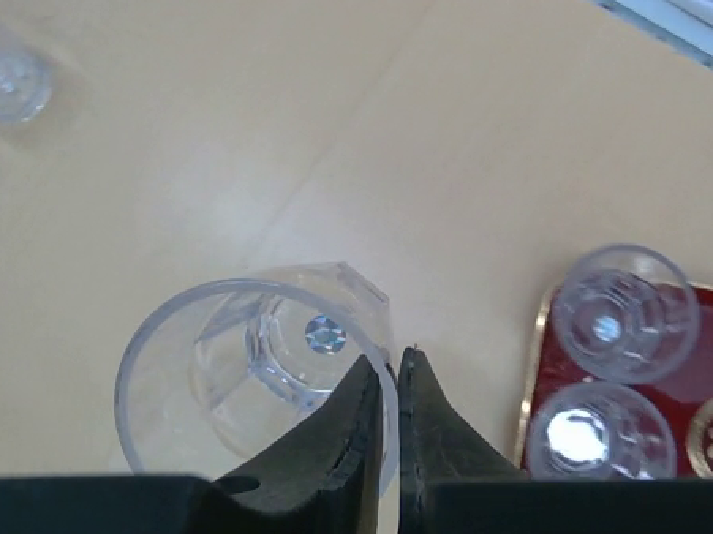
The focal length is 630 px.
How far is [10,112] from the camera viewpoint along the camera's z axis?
1.411ft

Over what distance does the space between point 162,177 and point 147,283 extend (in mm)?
67

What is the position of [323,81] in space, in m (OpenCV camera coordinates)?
(-0.020, -0.116, 0.397)

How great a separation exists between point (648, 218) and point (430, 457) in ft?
1.02

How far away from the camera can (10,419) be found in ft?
1.30

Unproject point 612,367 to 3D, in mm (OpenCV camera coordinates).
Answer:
(137, 54, 322)

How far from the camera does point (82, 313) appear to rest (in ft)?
1.31

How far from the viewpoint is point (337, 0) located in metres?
0.41

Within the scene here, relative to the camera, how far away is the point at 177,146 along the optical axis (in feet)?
1.34

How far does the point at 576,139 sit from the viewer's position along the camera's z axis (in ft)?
1.19

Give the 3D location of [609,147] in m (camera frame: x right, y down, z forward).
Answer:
(0.149, -0.070, 0.357)

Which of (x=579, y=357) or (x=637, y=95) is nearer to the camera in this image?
(x=579, y=357)

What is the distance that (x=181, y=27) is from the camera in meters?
0.42

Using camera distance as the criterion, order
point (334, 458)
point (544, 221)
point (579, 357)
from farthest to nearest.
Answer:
point (544, 221) > point (579, 357) > point (334, 458)

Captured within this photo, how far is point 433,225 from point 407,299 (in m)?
0.05

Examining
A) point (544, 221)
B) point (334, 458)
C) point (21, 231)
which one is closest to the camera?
point (334, 458)

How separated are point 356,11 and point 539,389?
25.9 centimetres

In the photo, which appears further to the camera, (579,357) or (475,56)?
(475,56)

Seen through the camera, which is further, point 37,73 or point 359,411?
point 37,73

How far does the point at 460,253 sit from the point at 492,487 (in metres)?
0.34

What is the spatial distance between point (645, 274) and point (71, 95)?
1.235 feet

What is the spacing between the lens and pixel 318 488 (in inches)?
2.80

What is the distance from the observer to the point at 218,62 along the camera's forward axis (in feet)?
1.35
